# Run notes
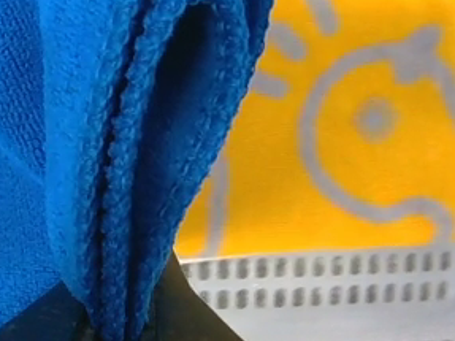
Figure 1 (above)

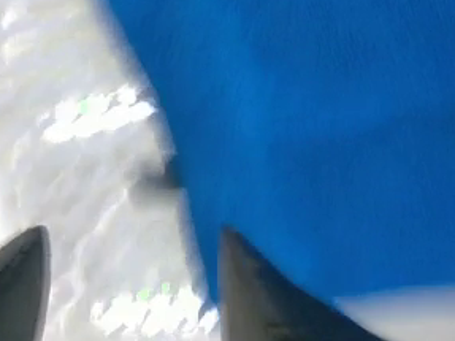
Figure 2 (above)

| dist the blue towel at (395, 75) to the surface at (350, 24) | 0.8 inches |
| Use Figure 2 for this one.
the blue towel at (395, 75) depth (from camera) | 7.3 inches |
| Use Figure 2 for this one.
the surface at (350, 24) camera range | 7.4 inches |
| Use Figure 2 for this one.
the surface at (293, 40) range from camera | 7.6 inches |
